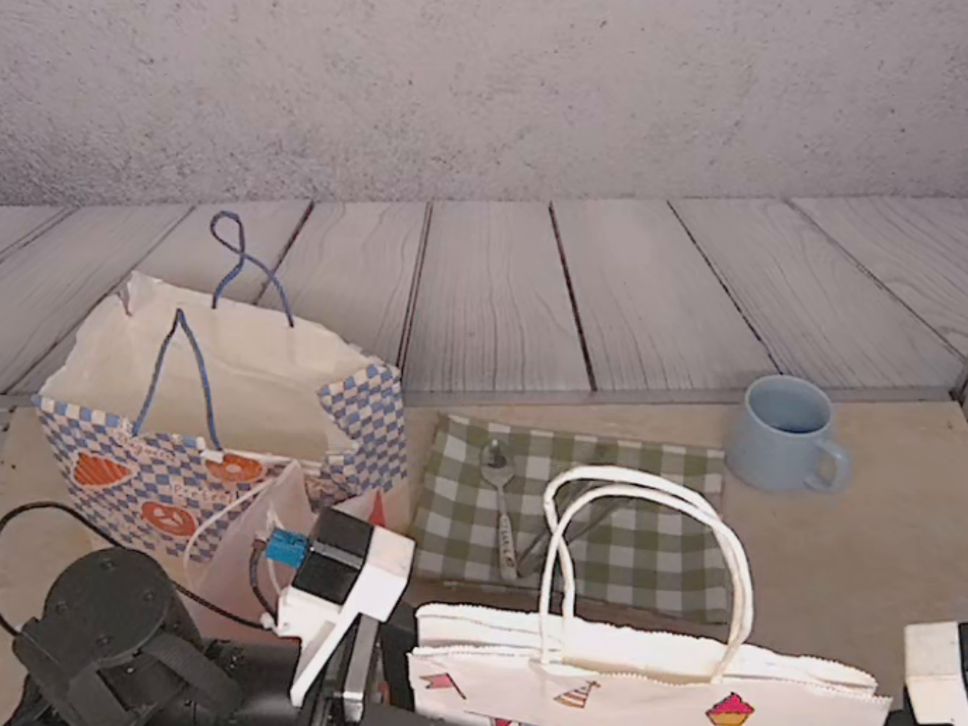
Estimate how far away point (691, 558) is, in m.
1.08
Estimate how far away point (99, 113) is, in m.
1.01
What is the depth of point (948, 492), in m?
1.16
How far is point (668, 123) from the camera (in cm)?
102.2
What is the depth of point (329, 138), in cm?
103.0
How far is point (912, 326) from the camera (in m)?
1.21
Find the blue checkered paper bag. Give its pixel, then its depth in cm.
(159, 402), 85.1 cm
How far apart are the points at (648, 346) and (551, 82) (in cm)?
34.8
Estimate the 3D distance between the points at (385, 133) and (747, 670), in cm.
72.3
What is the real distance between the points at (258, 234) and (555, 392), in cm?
39.9
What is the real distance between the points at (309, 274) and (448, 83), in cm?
26.0
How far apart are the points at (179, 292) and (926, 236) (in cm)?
76.8
